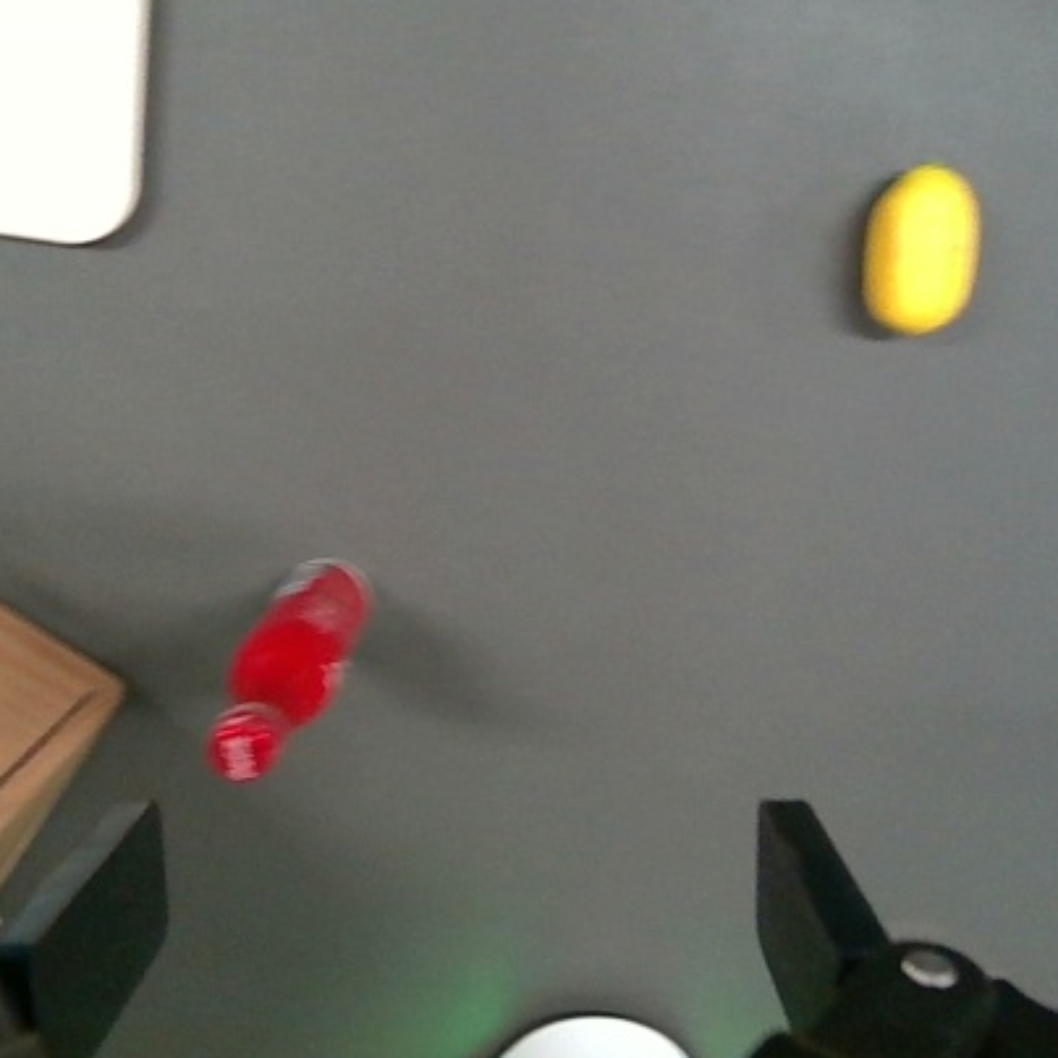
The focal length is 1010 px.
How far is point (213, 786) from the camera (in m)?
0.641
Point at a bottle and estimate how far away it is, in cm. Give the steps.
Pixel: (294, 656)
Edge pixels: (238, 647), (334, 695)
Span in the image = sqrt((334 - 238)^2 + (695 - 647)^2) = 107 px
True span ≈ 5.3 cm
Distance = focal length * true span / span in the image = 1010 * 5.3 / 107 = 50.0 cm
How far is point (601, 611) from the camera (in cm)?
61.2
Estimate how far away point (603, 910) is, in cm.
66.4
